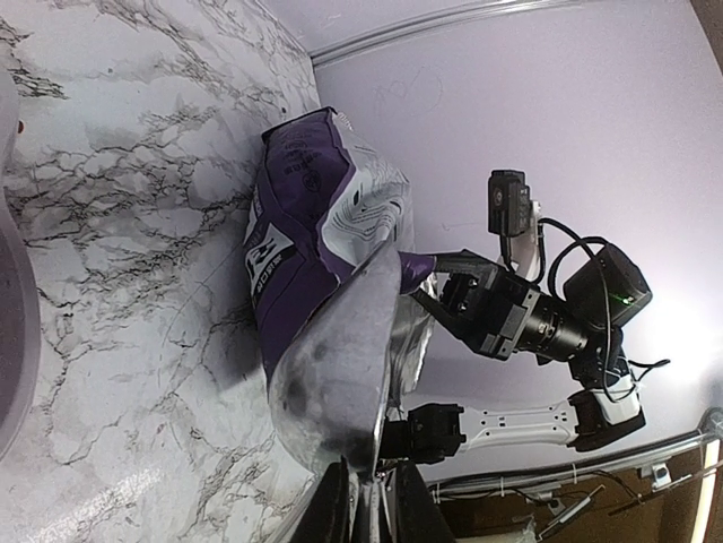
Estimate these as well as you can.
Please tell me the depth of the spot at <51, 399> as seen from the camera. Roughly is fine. 15 cm
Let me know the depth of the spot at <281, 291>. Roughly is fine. 28 cm
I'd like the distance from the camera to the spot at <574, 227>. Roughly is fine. 68 cm
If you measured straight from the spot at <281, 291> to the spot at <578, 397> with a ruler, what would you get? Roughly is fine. 50 cm
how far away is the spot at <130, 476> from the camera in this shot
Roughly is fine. 19 cm
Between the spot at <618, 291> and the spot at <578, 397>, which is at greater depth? The spot at <578, 397>
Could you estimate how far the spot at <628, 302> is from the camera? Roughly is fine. 27 cm
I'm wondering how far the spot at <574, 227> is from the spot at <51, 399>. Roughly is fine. 80 cm
